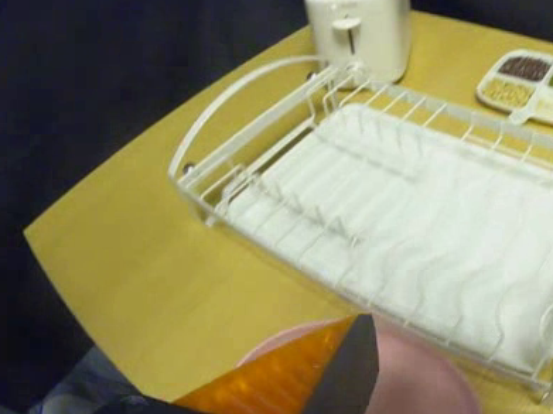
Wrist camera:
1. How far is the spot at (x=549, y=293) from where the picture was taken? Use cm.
~33.1 centimeters
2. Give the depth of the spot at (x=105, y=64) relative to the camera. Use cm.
~90.9 centimeters
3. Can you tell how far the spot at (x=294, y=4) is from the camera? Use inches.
~37.5 inches
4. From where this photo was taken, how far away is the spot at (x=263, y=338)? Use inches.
~15.7 inches
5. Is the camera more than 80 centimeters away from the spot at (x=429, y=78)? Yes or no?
No
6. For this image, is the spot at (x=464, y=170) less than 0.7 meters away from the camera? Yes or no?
Yes
